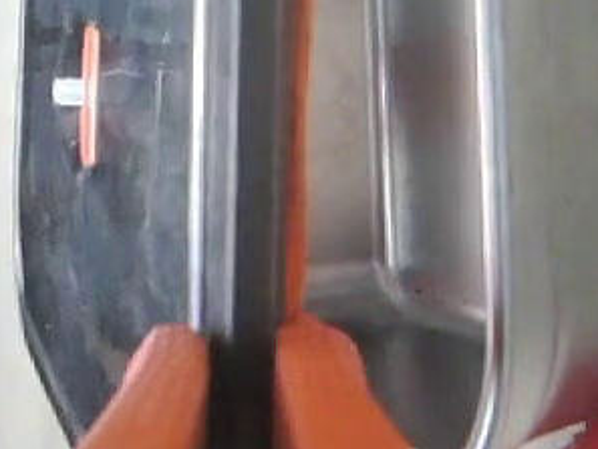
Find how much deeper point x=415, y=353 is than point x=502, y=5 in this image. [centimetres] 9.2
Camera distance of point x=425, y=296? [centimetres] 24.8
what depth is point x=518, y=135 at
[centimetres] 14.2
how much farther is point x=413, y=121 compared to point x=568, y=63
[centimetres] 9.6
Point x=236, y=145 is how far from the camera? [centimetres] 10.7
